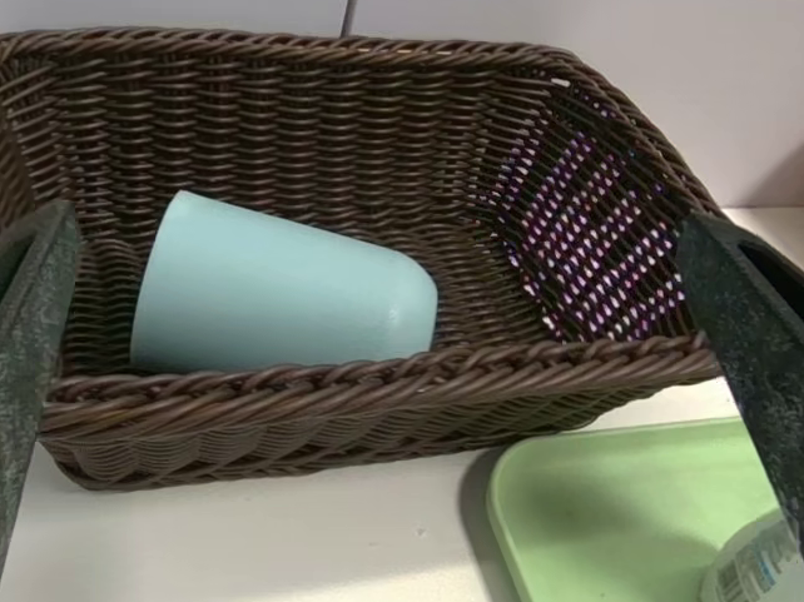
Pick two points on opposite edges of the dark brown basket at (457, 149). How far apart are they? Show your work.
Actual size ≈ 18.7 cm
Edge pixels: (318, 39), (318, 468)
Size in the image = 468 − 39 = 429 px
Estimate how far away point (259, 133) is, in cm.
38.3
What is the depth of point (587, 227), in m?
0.381
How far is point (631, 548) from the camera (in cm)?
31.7
